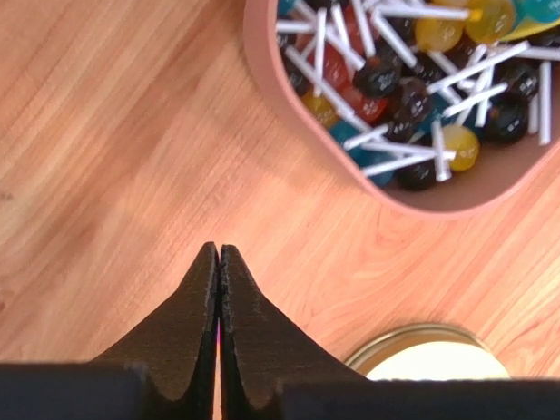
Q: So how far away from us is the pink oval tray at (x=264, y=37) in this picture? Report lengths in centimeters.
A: Measured from the camera, the pink oval tray at (x=264, y=37) is 17.1 centimeters away.
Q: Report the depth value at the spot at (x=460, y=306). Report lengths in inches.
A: The spot at (x=460, y=306) is at a depth of 9.7 inches.
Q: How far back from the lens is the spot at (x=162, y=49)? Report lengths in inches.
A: Measured from the camera, the spot at (x=162, y=49) is 7.4 inches away.
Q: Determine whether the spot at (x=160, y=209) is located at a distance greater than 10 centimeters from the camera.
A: Yes
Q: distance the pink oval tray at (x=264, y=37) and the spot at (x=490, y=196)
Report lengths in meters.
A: The 3D distance between the pink oval tray at (x=264, y=37) and the spot at (x=490, y=196) comes to 0.090 meters.
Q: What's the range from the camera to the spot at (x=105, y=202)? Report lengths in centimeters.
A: From the viewpoint of this photo, the spot at (x=105, y=202) is 19.5 centimeters away.
